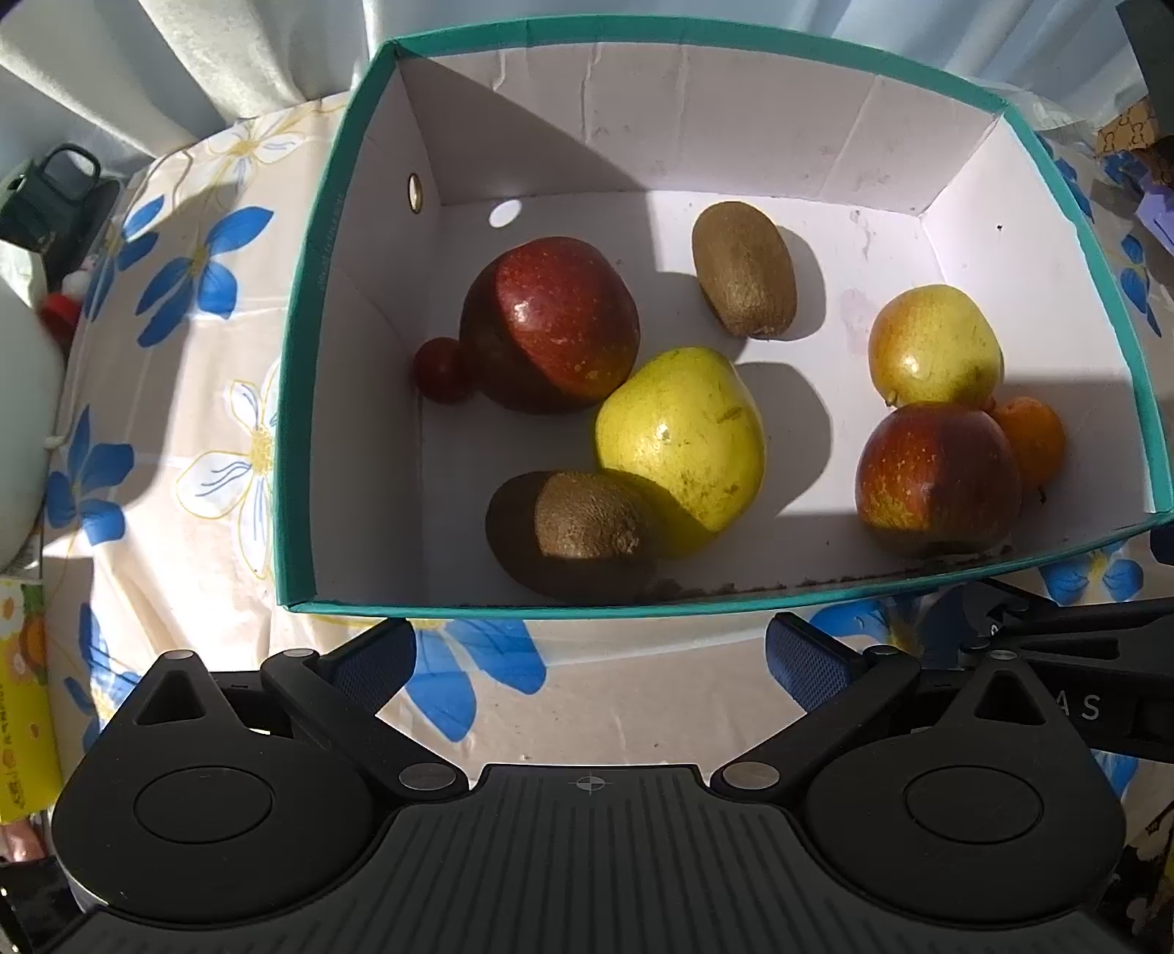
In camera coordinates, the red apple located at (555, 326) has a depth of 16.7 cm.
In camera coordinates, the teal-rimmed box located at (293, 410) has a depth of 11.7 cm.
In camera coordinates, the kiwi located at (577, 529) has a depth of 15.2 cm.
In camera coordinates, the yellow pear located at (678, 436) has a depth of 16.5 cm.
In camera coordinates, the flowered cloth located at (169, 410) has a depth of 22.9 cm.
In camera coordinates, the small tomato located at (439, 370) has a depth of 20.6 cm.
